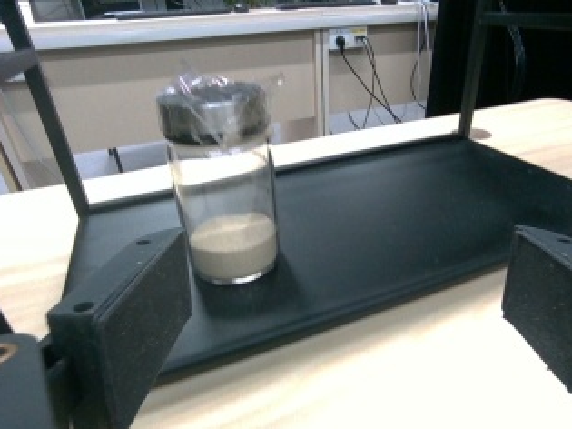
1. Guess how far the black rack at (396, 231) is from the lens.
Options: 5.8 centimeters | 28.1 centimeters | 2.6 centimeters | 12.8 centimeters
28.1 centimeters
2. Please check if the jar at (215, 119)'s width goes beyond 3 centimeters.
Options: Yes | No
Yes
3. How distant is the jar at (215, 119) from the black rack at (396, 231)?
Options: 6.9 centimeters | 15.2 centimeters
15.2 centimeters
